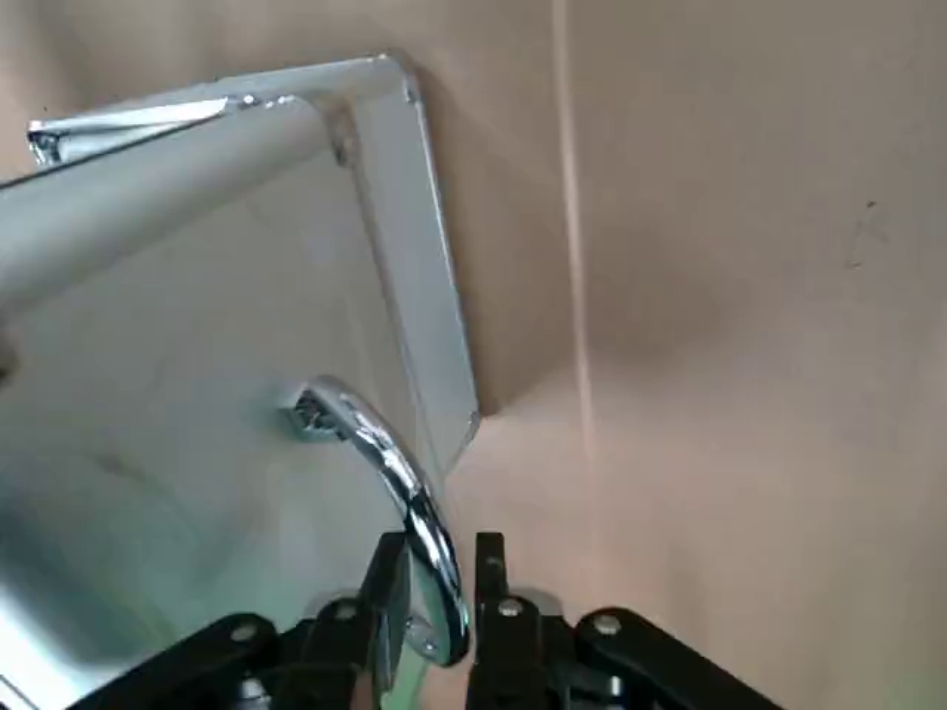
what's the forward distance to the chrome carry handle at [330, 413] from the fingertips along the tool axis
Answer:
About 0.5 inches
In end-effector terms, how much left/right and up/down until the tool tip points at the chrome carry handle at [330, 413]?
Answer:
Left: 1.3 inches, then up: 1.5 inches
